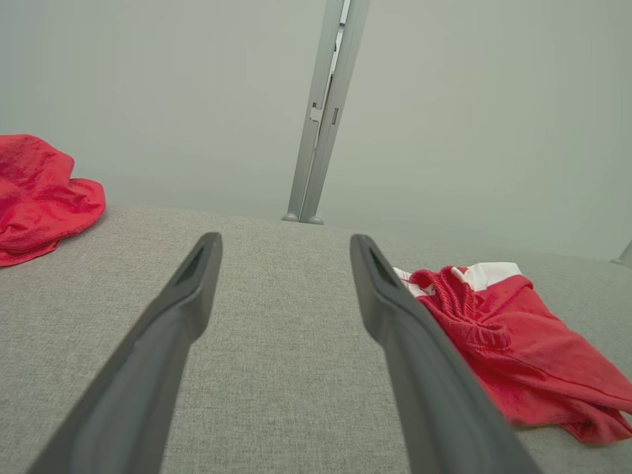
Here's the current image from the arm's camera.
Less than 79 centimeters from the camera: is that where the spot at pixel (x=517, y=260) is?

Yes

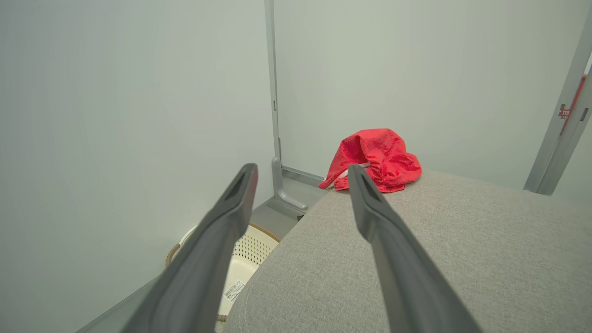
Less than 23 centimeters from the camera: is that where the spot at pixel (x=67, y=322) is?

No

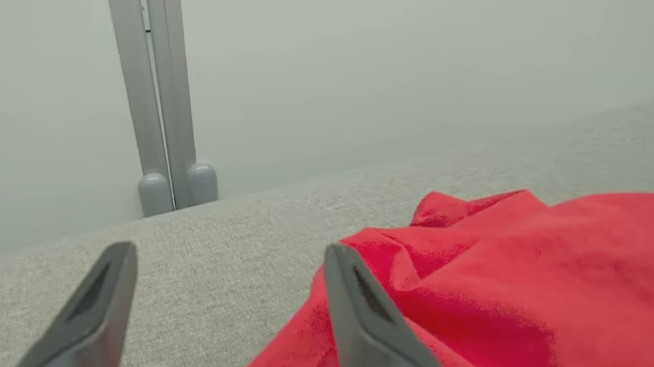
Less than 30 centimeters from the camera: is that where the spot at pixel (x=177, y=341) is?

Yes

